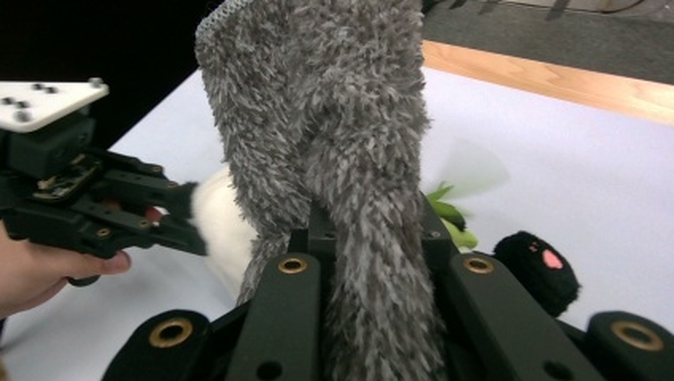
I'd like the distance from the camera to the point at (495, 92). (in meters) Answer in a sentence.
The point at (495, 92) appears at a camera distance of 0.348 meters.
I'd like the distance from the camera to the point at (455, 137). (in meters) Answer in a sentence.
The point at (455, 137) appears at a camera distance of 0.331 meters.
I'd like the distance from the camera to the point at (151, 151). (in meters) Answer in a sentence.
The point at (151, 151) appears at a camera distance of 0.452 meters.
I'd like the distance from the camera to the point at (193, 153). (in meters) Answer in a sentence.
The point at (193, 153) appears at a camera distance of 0.427 meters.
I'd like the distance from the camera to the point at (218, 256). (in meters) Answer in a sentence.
The point at (218, 256) appears at a camera distance of 0.220 meters.
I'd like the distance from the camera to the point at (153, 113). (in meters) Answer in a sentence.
The point at (153, 113) appears at a camera distance of 0.499 meters.
